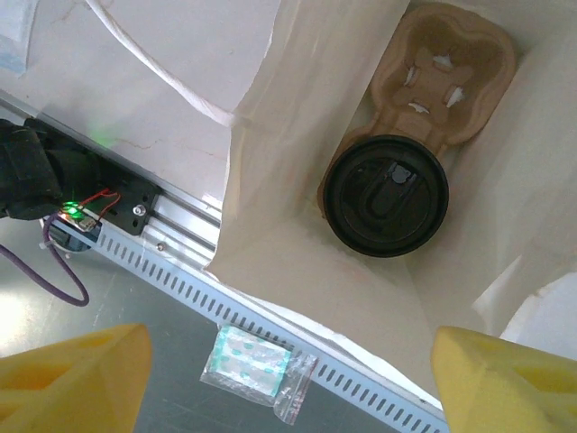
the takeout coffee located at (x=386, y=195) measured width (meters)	0.089
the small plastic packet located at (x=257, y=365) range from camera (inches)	16.7
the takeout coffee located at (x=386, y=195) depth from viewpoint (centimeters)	24.8
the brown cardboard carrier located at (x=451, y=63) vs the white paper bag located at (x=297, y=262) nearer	white paper bag
